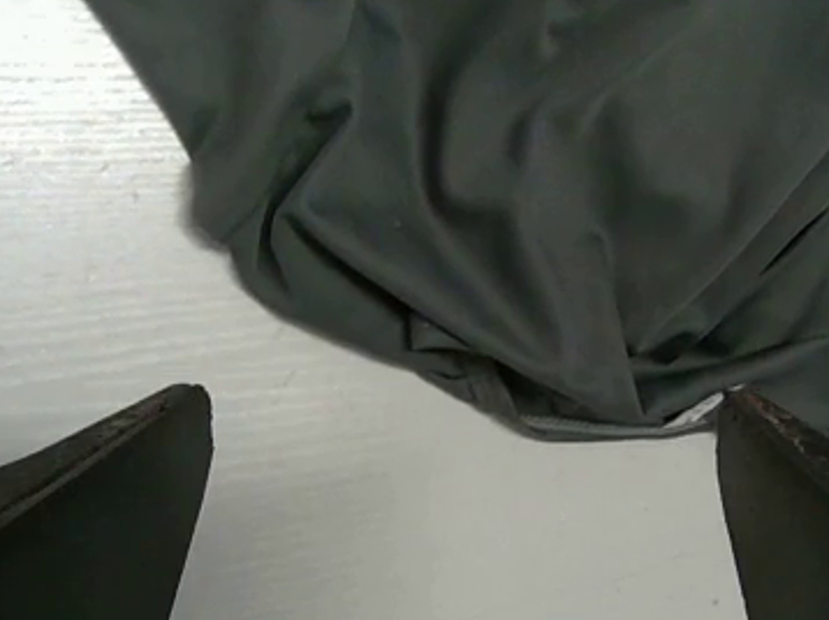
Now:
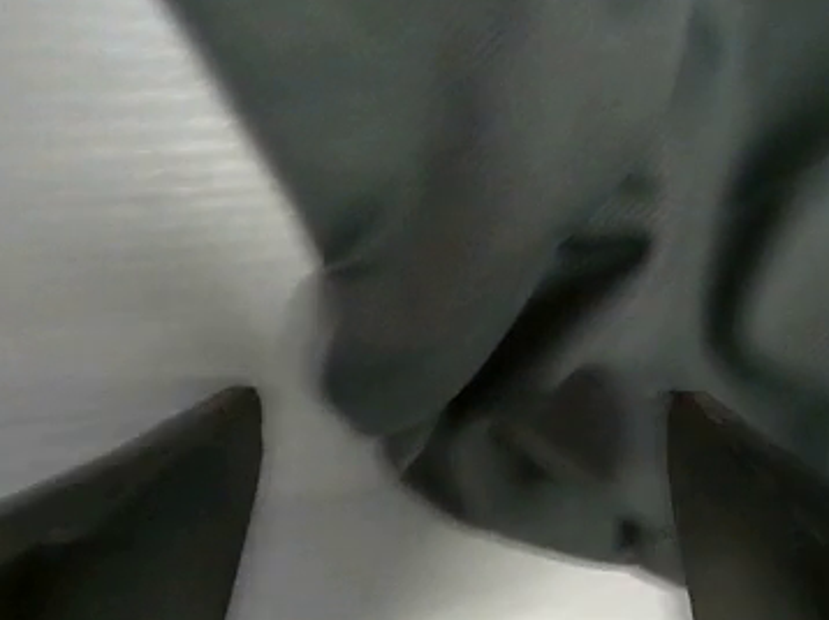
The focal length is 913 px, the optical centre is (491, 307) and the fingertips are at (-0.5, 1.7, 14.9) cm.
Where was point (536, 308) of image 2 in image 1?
[302, 156]
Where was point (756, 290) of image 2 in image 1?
[444, 162]
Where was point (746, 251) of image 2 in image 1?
[434, 140]
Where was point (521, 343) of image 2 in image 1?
[297, 174]
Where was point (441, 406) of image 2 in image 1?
[257, 213]
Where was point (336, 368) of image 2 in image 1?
[197, 204]
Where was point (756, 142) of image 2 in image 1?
[427, 77]
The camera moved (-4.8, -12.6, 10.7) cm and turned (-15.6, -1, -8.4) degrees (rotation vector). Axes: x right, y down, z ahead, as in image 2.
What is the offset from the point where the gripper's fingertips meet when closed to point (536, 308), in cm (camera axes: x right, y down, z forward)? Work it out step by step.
In image 1: (302, 156)
Lens distortion: small
Without the rotation = (302, 156) rotated by (15.6, 1, 8.4) degrees = (347, -145)
Shift in y = -145 - 308 = -453 px
Pixels from centre = -145 - 307 = -452 px
Depth = (focal length × move down - pixels from centre × move ahead) / shift = (913 × (-12.6) - (-452) × 10.7) / (-453) = (-11503.8 - (-4836.4)) / (-453) = -6667.4 / (-453) = 14.7 cm
Right of the camera = (x - centre x) × depth / focal length = (536 - 491) × 14.7 / 913 = 0.7 cm
Down from the camera = (y - centre y) × depth / focal length = (308 - 307) × 14.7 / 913 = 0.0 cm
Offset = (right, down, depth) - fingertips = (0.7, 0.0, 14.7) - (-0.5, 1.7, 14.9) = (1.2, -1.7, -0.2) cm
Between the fingers? maybe
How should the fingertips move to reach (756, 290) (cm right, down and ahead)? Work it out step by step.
In image 1: (444, 162)
Lens distortion: small
Without the rotation = (444, 162) rotated by (15.6, 1, 8.4) degrees = (500, -115)
Shift in y = -115 - 290 = -405 px
Pixels from centre = -115 - 307 = -422 px
Depth = (focal length × move down - pixels from centre × move ahead) / shift = (913 × (-12.6) - (-422) × 10.7) / (-405) = (-11503.8 - (-4515.4)) / (-405) = -6988.4 / (-405) = 17.3 cm
Right of the camera = (x - centre x) × depth / focal length = (756 - 491) × 17.3 / 913 = 5.0 cm
Down from the camera = (y - centre y) × depth / focal length = (290 - 307) × 17.3 / 913 = -0.3 cm
Offset = (right, down, depth) - fingertips = (5.0, -0.3, 17.3) - (-0.5, 1.7, 14.9) = (5.5, -2.0, 2.4) cm
Between the fingers? no
